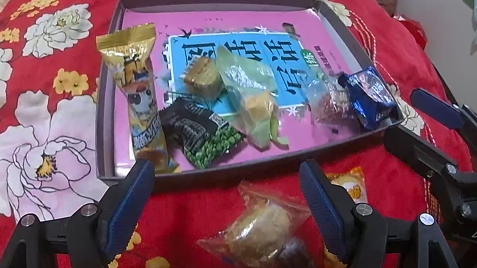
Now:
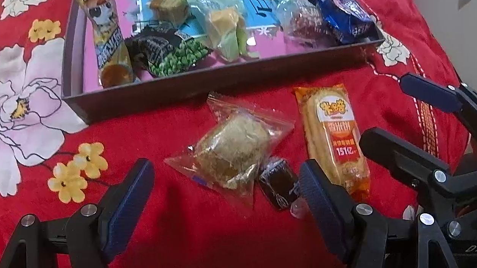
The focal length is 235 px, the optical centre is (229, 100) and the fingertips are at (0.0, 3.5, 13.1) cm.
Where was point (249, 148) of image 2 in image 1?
[275, 236]
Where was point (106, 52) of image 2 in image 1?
[144, 139]
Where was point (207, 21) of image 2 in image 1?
[242, 106]
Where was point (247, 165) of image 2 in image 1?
[271, 250]
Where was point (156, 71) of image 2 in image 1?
[192, 159]
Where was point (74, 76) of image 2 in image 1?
[107, 151]
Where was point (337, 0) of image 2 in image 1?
[366, 83]
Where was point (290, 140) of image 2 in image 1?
[309, 223]
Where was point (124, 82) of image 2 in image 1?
[160, 166]
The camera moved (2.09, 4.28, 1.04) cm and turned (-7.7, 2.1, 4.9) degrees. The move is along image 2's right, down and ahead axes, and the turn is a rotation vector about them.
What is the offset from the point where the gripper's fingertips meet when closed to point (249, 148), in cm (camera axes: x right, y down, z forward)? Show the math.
Same point in image 1: (275, 236)
Lens distortion: too large to triangulate
Estimated depth ≈ 14.4 cm
Right of the camera = (x - centre x) × depth / focal length = (249 - 229) × 14.4 / 235 = 1.2 cm
Down from the camera = (y - centre y) × depth / focal length = (148 - 100) × 14.4 / 235 = 2.9 cm
Offset = (right, down, depth) - fingertips = (1.2, 2.9, 14.4) - (0.0, 3.5, 13.1) = (1.2, -0.6, 1.3) cm
If I closed now, would that point be between the fingertips? maybe
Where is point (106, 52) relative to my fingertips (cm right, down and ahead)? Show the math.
Same point in image 1: (144, 139)
Lens distortion: too large to triangulate
Estimated depth ≈ 13.9 cm
Right of the camera ≈ -8.2 cm
Down from the camera ≈ -3.2 cm
Offset = (right, down, depth) - fingertips = (-8.2, -3.2, 13.9) - (0.0, 3.5, 13.1) = (-8.2, -6.7, 0.8) cm
If I closed now, would that point be between the fingertips? no
